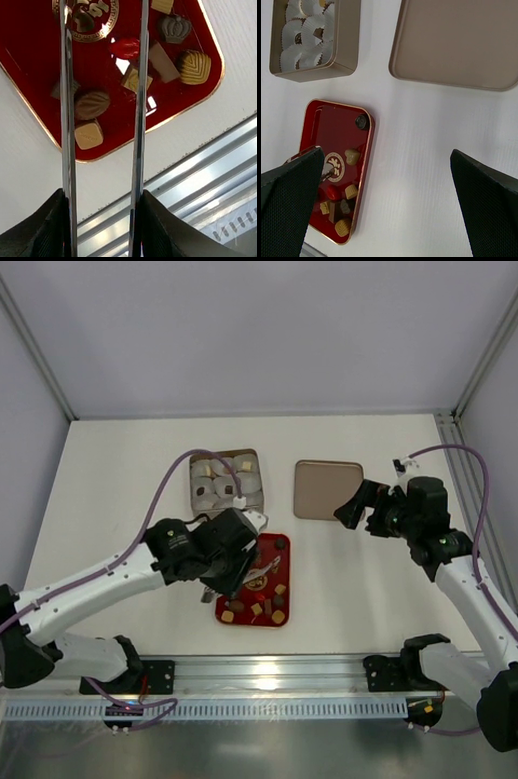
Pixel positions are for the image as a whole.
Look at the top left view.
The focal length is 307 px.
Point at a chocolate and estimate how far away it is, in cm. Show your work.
Pixel: (92, 104)
Edges: (74, 106), (110, 102)
Size in pixels = √((110 - 74)² + (106 - 102)²) = 36 px
Actual size ≈ 3.2 cm
Distance from the camera = focal length × actual size / size in pixels = 307 × 3.2 / 36 = 27.3 cm
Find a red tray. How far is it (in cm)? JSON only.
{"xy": [26, 34], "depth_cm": 25.9}
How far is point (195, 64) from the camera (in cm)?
26.1
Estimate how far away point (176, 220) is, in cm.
10.5
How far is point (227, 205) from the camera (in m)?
0.346
